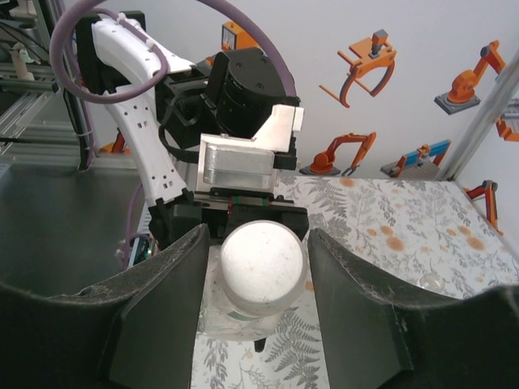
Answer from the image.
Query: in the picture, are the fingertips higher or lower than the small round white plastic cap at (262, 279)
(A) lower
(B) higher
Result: B
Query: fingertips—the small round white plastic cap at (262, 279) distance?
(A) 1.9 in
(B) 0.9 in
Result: B
